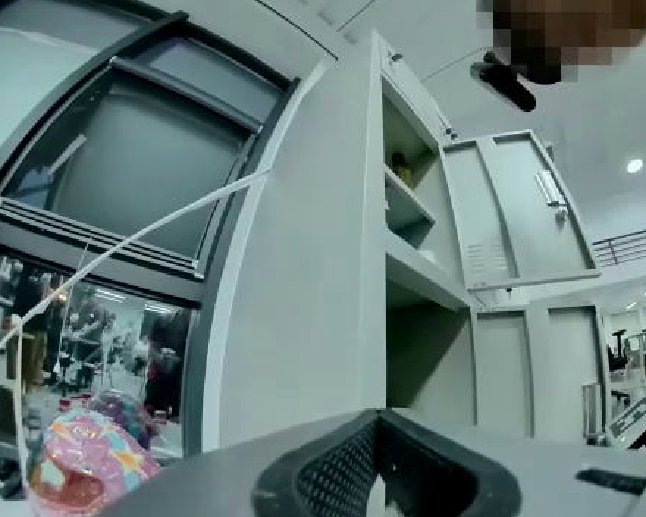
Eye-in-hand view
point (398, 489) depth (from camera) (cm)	6.0
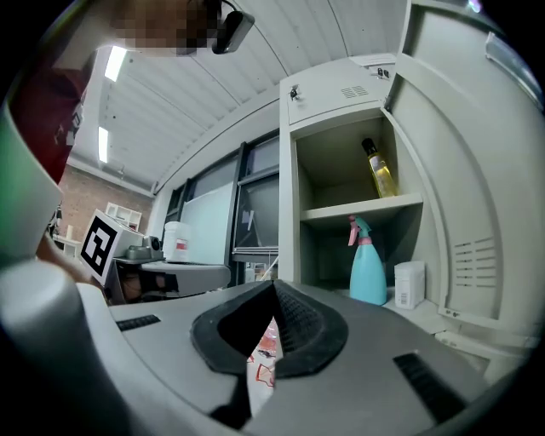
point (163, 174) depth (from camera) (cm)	278.8
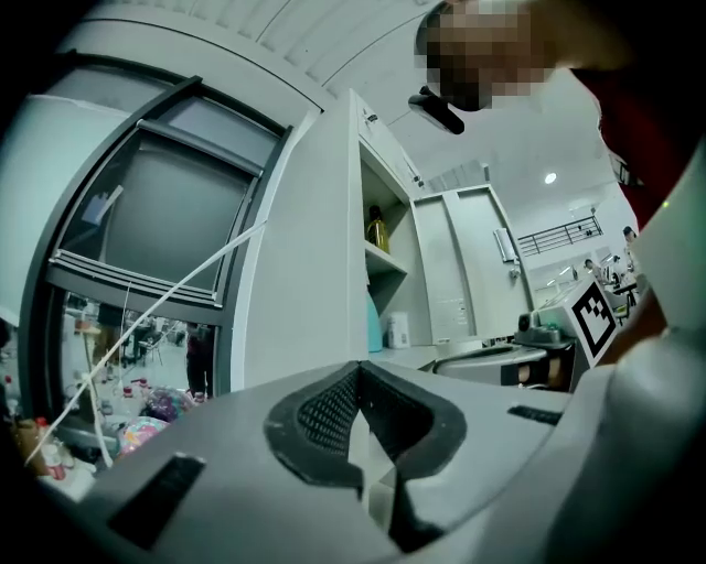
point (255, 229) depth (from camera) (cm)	51.3
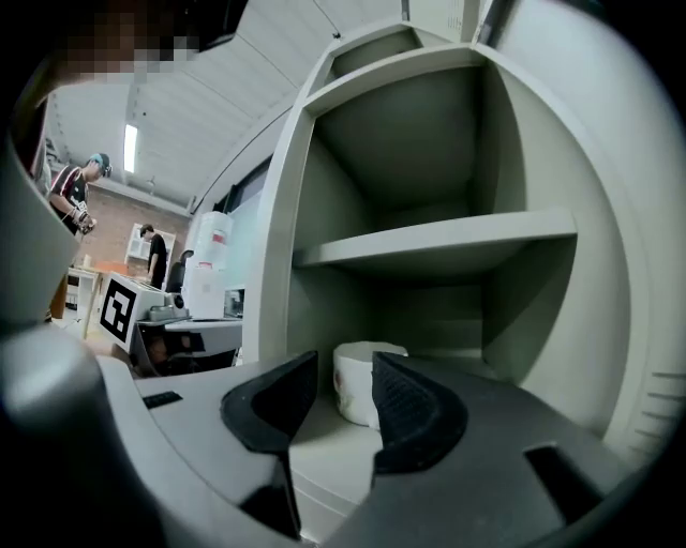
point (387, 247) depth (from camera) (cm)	15.1
